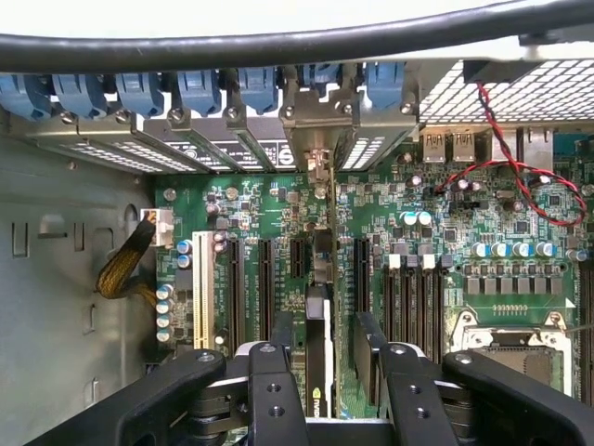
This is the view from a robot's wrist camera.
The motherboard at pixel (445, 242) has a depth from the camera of 0.23 meters.
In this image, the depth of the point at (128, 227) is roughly 0.23 meters.
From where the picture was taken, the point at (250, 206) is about 0.24 meters away.
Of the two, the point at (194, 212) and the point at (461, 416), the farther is the point at (194, 212).
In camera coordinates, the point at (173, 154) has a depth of 0.18 meters.
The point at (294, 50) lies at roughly 0.09 meters from the camera.
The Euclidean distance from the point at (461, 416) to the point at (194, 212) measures 0.19 meters.
